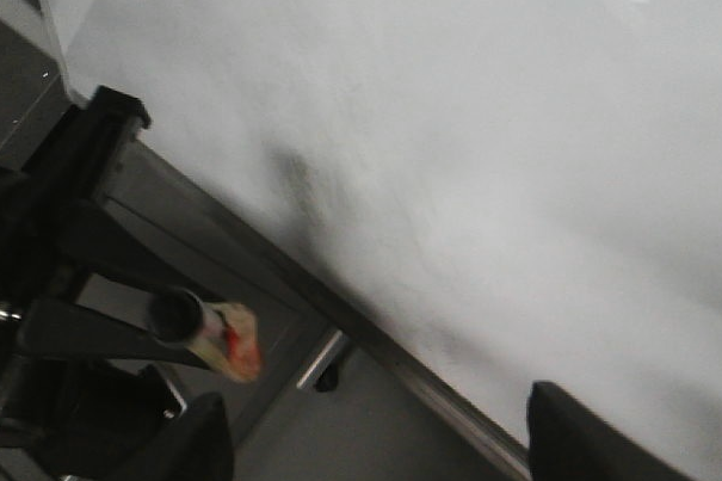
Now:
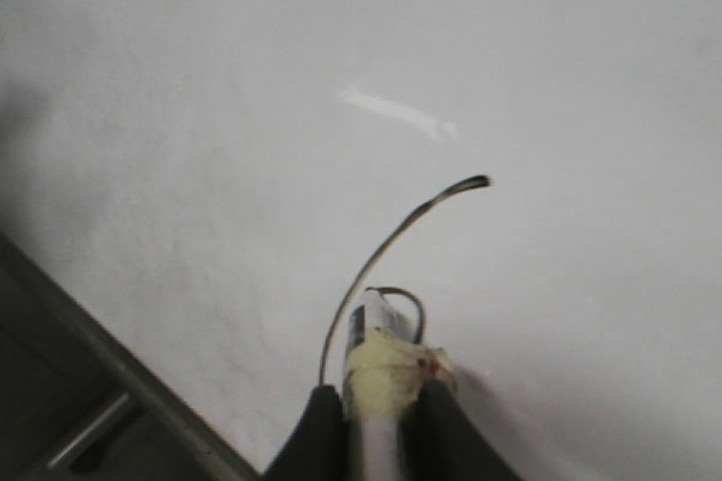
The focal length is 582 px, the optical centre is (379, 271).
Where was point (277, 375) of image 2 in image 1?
[439, 289]
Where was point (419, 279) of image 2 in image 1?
[553, 179]
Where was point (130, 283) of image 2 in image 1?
[311, 224]
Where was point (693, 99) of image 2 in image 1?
out of view
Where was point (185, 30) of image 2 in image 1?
out of view
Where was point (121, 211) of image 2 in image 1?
[292, 162]
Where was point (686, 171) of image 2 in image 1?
out of view
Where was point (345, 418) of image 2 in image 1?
on the gripper
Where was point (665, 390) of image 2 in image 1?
out of view
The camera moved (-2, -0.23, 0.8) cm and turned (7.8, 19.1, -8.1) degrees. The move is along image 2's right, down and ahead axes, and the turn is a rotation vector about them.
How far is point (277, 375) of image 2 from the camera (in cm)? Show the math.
Match in image 1: (439, 289)
Lens distortion: small
Without the rotation = (439, 289) rotated by (-7.8, -19.1, 8.1) degrees = (233, 365)
Disparity in x = 233 − 277 = -44 px
Pixels from centre = 233 − 379 = -146 px
Depth = (focal length × move right − pixels from centre × move ahead) ÷ disparity = (582 × (-2) − (-146) × 0.8) ÷ (-44) = (-1164 − (-116.8)) ÷ (-44) = -1047.2 ÷ (-44) = 23.8 cm
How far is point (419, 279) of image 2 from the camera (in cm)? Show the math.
Match in image 1: (553, 179)
Lens distortion: small
Without the rotation = (553, 179) rotated by (-7.8, -19.1, 8.1) degrees = (359, 272)
Disparity in x = 359 − 419 = -60 px
Pixels from centre = 359 − 379 = -20 px
Depth = (focal length × move right − pixels from centre × move ahead) ÷ disparity = (582 × (-2) − (-20) × 0.8) ÷ (-60) = (-1164 − (-16)) ÷ (-60) = -1148 ÷ (-60) = 19.1 cm
